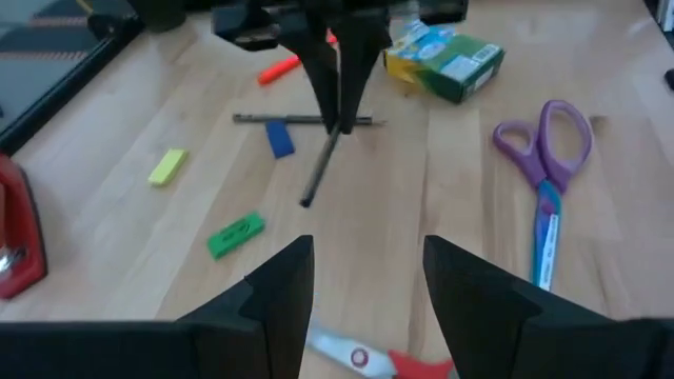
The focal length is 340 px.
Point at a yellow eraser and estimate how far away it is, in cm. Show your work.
Position in the image: (164, 172)
Endpoints: (154, 185), (181, 150)
Apparent size = √((181 - 154)² + (185 - 150)²) = 44 px
Real size ≈ 4.6 cm
Distance from the camera = focal length · real size / apparent size = 340 · 4.6 / 44 = 35.5 cm
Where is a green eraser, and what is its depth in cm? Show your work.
Position in the image: (246, 227)
Endpoints: (210, 250), (262, 218)
Apparent size = √((262 - 210)² + (250 - 218)²) = 61 px
Real size ≈ 4.9 cm
Distance from the camera = focal length · real size / apparent size = 340 · 4.9 / 61 = 27.3 cm
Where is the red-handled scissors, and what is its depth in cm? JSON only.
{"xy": [377, 363], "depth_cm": 20.7}
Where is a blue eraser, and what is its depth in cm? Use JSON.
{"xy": [277, 131], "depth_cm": 35.4}
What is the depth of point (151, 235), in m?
0.304
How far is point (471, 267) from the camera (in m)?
0.081
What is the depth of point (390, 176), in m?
0.303
